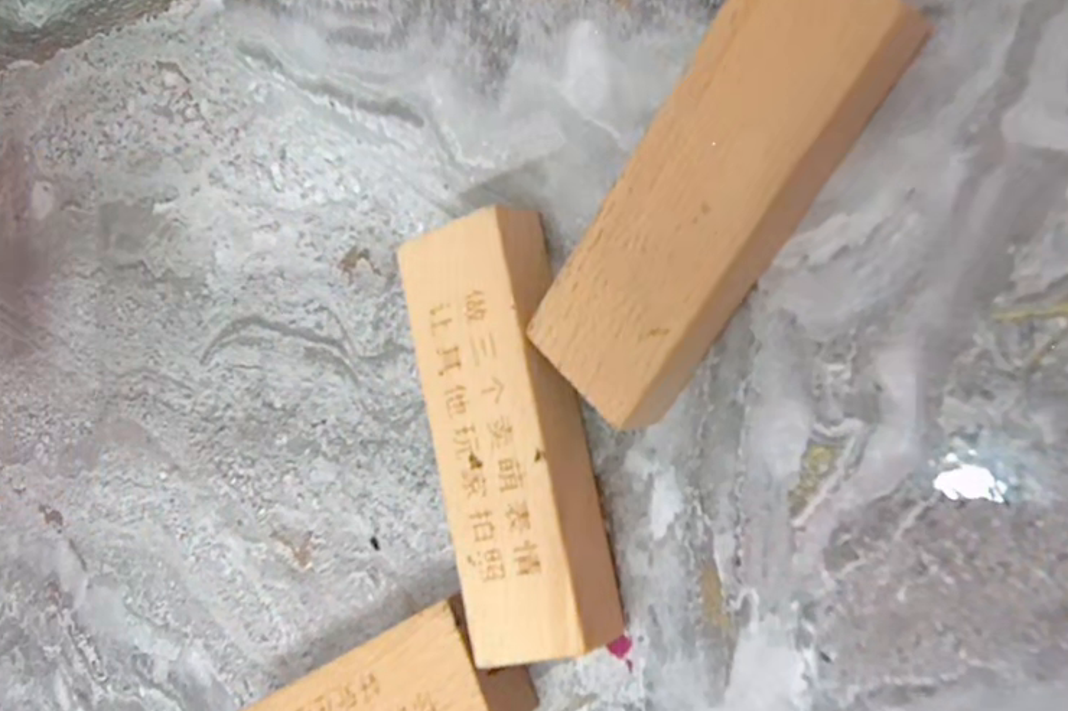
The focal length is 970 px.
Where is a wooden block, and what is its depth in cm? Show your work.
Position in the image: (810, 43)
Endpoints: (645, 135), (791, 234)
Size in the image = sqrt((791 - 645)**2 + (234 - 135)**2) = 176 px
Actual size ~ 2.7 cm
Depth = focal length * actual size / size in the image = 970 * 2.7 / 176 = 14.9 cm
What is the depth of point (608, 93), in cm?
17.5
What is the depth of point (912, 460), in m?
0.150
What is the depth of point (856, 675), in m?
0.156
